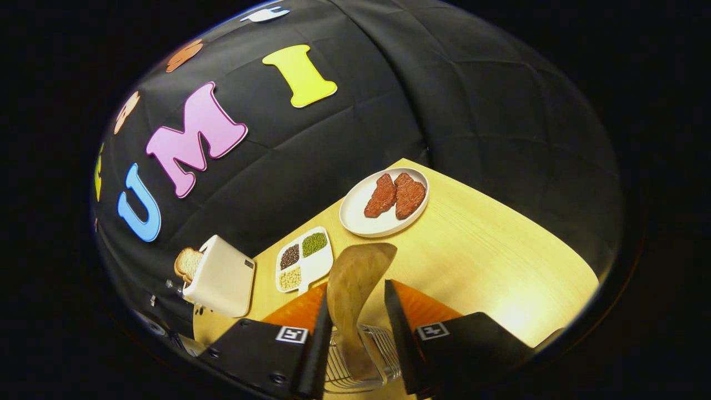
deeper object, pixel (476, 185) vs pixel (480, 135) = pixel (476, 185)
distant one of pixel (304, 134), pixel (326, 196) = pixel (326, 196)
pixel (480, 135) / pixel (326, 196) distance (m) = 0.690
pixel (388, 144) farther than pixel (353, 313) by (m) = 0.577
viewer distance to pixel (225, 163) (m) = 0.420
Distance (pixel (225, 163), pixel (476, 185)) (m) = 1.044
